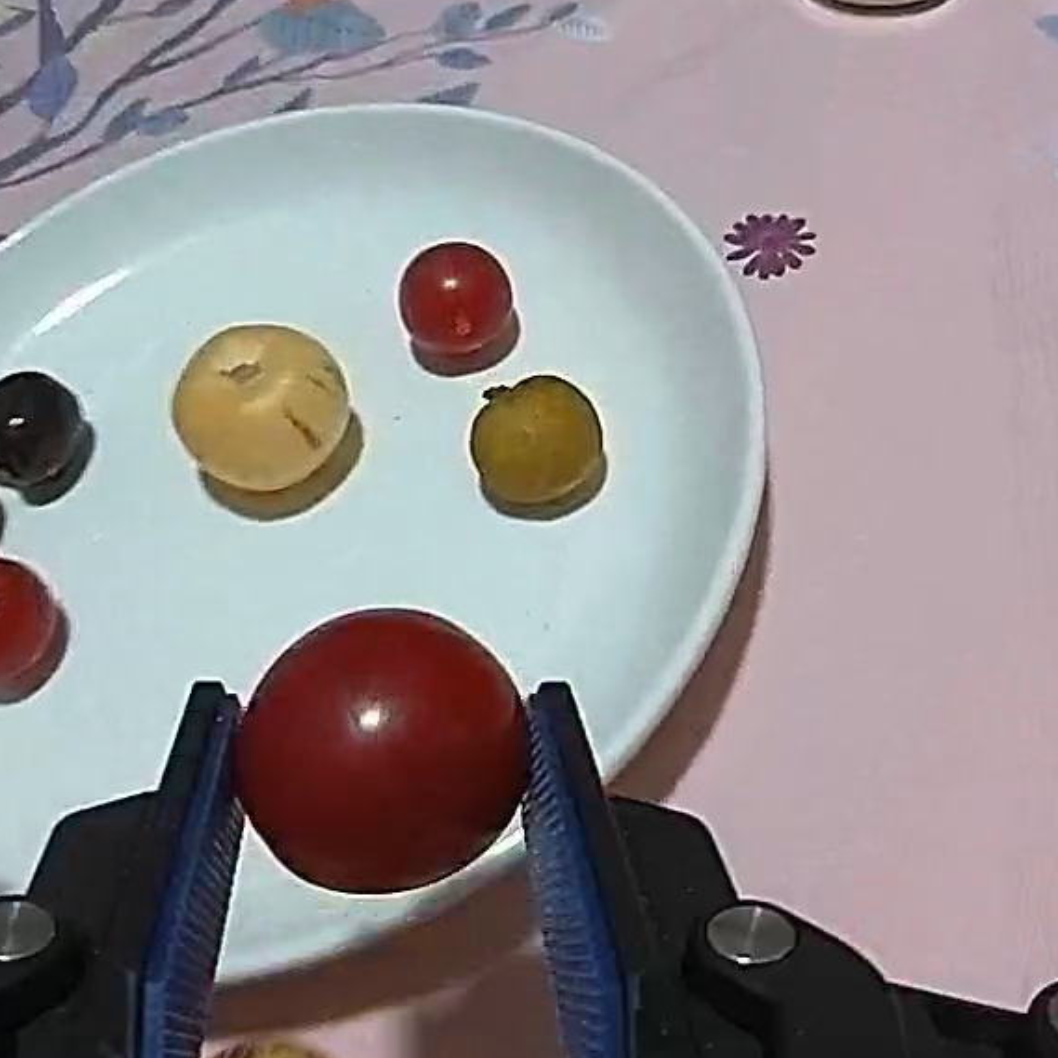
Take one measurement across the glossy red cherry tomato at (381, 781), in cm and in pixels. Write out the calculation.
Real size ≈ 3.0 cm
Edges: (381, 608), (381, 895)
Apparent size = 895 − 608 = 287 px
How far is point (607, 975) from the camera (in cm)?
7.5
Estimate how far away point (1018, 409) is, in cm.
24.3
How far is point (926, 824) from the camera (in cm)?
19.2
